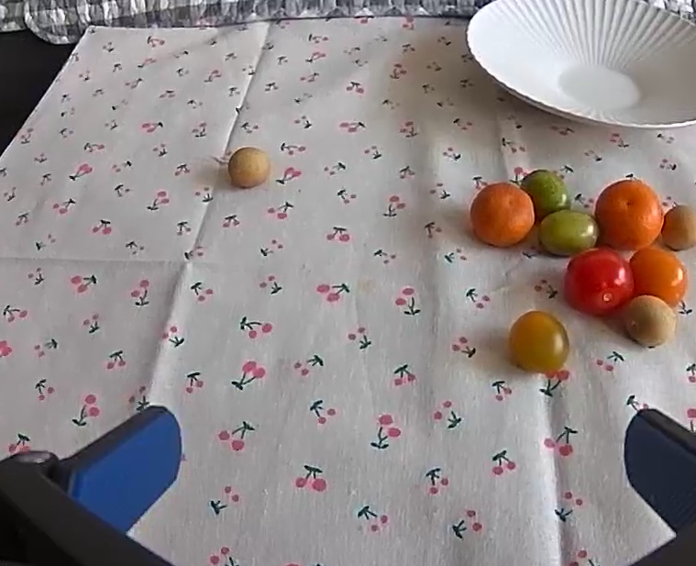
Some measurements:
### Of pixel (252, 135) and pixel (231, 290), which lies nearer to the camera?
pixel (231, 290)

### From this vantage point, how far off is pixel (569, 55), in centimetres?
52.6 cm

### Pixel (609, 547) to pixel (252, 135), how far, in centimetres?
36.2 cm

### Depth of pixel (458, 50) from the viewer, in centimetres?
54.8 cm

